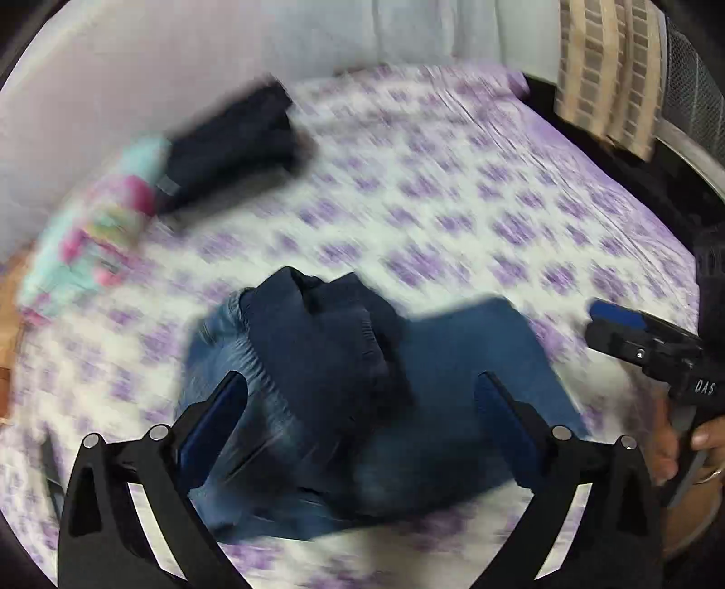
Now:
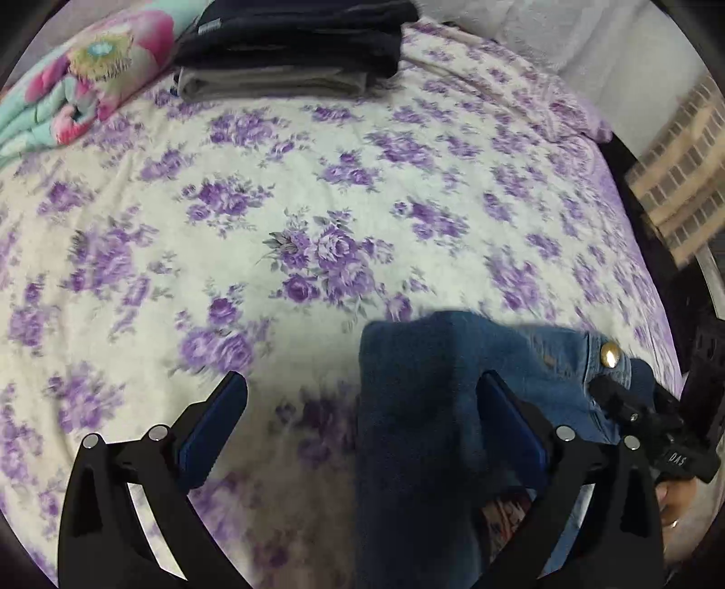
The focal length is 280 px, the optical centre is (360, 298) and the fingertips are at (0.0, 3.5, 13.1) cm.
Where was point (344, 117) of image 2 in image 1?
[280, 206]
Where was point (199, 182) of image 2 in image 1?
[205, 288]
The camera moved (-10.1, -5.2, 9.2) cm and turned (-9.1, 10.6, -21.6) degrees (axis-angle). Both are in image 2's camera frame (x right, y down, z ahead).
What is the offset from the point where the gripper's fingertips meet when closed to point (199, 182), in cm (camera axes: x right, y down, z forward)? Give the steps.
Match in image 1: (205, 288)
Lens distortion: noticeable, but triangulation still works here
Without the rotation = (205, 288) rotated by (9.1, -10.6, 21.6) degrees = (149, 162)
Parallax in x = 149 - 199 = -50 px
Pixels from centre = 149 - 360 = -211 px
Depth = (focal length * move right - pixels from centre * move ahead) / parallax = (280 * (-10.1) - (-211) * 9.2) / (-50) = (-2828 - (-1941.2)) / (-50) = -886.8 / (-50) = 17.7 cm
Right of the camera ≈ -12.5 cm
Down from the camera ≈ -9.0 cm
Offset = (right, down, depth) - fingertips = (-12.5, -9.0, 17.7) - (0.0, 3.5, 13.1) = (-12.5, -12.5, 4.6) cm
Is that point where the fingertips would close? no
